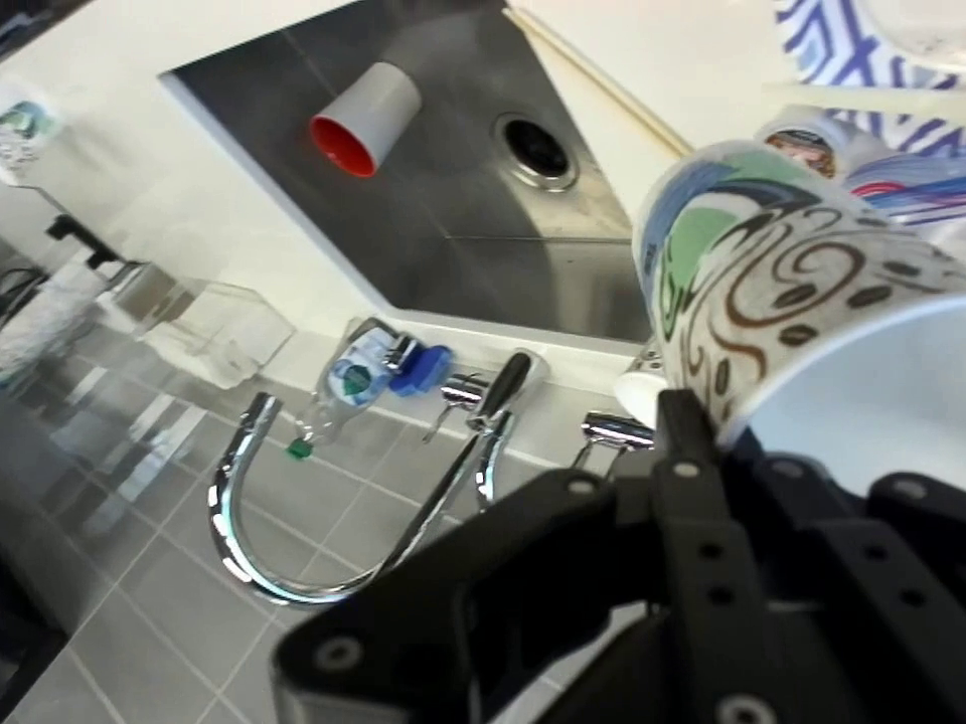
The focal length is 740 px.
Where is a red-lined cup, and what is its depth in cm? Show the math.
Location: (381, 107)
Edges: (330, 159), (411, 77)
Size in pixels = √((411 - 330)² + (159 - 77)²) = 115 px
Real size ≈ 13.8 cm
Distance = focal length × real size / size in pixels = 740 × 13.8 / 115 = 88.8 cm
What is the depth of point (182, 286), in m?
1.531
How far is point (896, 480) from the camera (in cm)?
12.3
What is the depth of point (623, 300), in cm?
88.7
